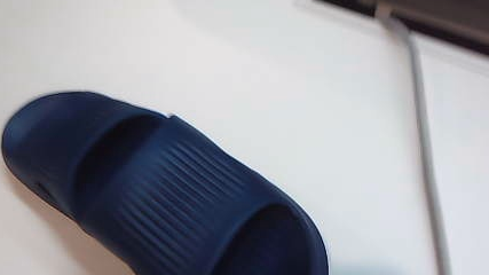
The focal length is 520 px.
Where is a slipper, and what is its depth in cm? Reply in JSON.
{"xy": [214, 240], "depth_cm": 31.9}
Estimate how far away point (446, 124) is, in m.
0.42
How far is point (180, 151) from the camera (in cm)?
35.3
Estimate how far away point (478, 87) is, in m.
0.43
